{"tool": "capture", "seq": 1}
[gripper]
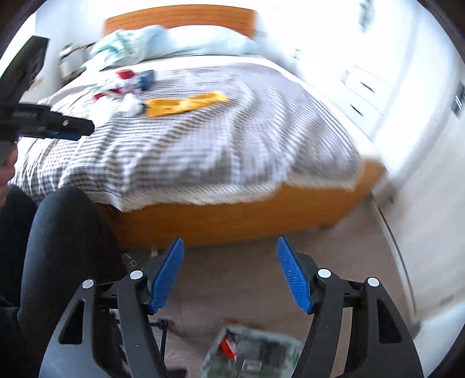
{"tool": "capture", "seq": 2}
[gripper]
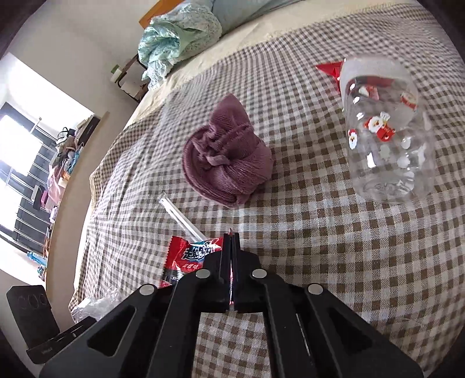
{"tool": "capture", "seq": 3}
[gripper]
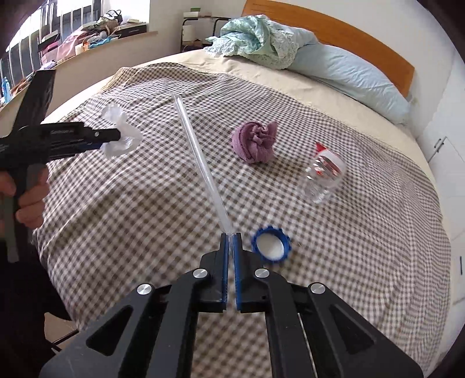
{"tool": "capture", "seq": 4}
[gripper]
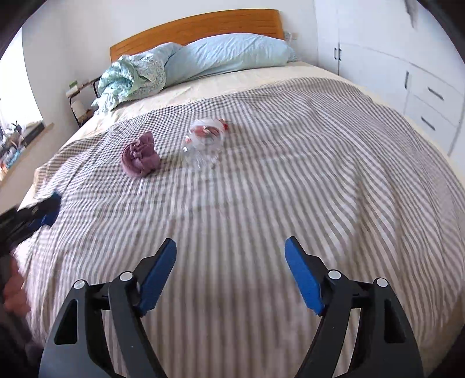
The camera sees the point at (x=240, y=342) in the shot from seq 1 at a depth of 326 millimetres.
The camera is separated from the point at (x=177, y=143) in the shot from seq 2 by 272 millimetres.
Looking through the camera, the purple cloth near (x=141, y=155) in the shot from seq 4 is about 300 millimetres away.
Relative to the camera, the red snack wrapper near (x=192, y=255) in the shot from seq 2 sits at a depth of 142 millimetres.
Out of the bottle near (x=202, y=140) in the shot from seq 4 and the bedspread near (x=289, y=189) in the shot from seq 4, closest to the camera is the bedspread.
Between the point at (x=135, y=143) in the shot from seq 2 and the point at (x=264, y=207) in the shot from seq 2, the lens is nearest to the point at (x=264, y=207) in the shot from seq 2.
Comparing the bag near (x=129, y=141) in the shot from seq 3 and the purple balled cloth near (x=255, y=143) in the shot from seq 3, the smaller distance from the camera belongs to the bag.
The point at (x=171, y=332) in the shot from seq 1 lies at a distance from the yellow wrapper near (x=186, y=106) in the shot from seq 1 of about 692 millimetres.
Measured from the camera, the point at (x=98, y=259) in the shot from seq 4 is 183 millimetres away.
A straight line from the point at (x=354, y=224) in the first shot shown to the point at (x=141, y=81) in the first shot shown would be 1213 millimetres long.
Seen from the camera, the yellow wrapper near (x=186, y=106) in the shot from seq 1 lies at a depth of 411 millimetres.
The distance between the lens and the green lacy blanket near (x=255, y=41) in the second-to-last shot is 697 millimetres.
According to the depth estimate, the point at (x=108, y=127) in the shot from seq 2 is 1253 millimetres from the camera.
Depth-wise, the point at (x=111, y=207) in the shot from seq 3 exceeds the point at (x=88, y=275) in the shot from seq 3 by 53 millimetres.
